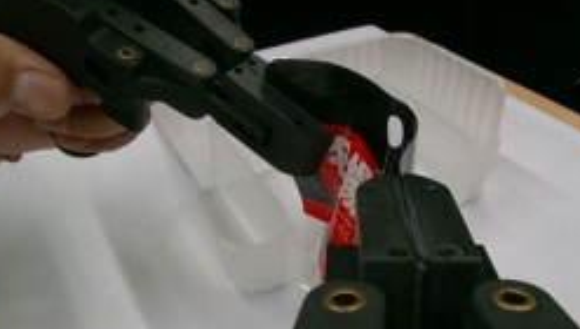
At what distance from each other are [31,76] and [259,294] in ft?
0.657

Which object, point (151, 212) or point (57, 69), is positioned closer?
point (57, 69)

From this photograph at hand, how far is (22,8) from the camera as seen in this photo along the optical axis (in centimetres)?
16.8

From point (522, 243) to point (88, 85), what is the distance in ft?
0.995

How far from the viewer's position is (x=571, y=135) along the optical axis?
1.536 ft

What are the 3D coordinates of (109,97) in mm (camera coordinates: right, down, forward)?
(-60, -22, 181)

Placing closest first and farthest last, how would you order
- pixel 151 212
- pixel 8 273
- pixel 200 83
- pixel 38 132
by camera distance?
pixel 200 83 < pixel 38 132 < pixel 8 273 < pixel 151 212

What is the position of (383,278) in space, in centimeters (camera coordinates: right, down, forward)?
(1.4, 1.7, 7.6)

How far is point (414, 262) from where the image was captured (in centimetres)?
7.5

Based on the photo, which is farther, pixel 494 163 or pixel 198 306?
pixel 494 163

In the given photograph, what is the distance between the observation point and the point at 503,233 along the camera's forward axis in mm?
362

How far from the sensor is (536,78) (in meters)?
1.592

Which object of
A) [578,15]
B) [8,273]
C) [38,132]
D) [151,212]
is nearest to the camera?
[38,132]

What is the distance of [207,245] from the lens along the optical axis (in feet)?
1.153

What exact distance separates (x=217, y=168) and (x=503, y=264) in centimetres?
22.8

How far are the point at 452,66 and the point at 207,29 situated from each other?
0.904ft

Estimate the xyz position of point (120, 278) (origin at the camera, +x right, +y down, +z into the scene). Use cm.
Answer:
(-10.9, 7.5, 34.8)

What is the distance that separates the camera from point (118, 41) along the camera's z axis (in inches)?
6.60

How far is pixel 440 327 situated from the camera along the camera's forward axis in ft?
0.249

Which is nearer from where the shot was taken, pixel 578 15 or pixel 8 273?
pixel 8 273

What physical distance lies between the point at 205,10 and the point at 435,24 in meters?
1.503

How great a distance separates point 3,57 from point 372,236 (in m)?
0.145

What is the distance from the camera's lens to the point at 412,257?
0.076 metres
